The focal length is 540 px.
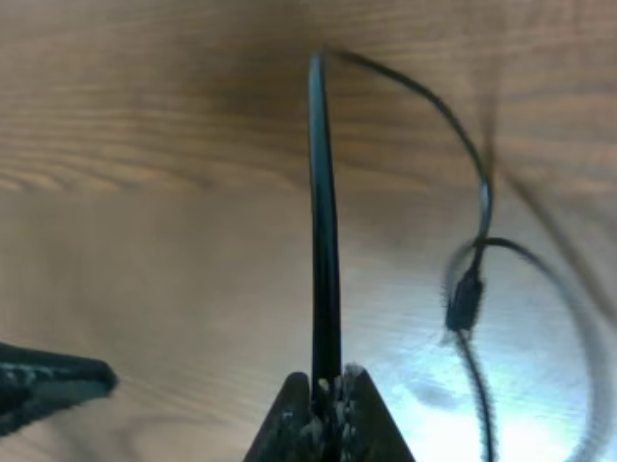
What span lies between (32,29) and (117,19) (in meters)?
0.115

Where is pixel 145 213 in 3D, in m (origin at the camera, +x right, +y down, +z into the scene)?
(-0.134, -0.014, 0.446)

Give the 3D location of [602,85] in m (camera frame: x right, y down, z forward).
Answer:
(0.155, -0.077, 0.281)

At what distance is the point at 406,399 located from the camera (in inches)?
13.44

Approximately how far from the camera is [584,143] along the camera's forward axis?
0.286 meters

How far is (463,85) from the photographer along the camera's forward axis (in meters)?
0.316

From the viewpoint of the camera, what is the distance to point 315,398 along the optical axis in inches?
3.19

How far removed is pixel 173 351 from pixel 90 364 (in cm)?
25.1

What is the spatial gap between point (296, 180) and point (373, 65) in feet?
0.299

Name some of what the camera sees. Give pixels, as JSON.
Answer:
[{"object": "cable", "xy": [464, 301]}]

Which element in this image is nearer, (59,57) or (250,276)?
(250,276)

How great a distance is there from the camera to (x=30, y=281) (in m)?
0.525

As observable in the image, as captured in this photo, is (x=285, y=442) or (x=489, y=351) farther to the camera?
(x=489, y=351)

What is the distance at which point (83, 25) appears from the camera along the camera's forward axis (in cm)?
47.3

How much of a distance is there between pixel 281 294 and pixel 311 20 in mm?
190

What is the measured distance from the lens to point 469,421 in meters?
0.323

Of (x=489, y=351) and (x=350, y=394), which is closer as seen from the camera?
(x=350, y=394)

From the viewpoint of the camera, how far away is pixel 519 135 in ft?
0.991
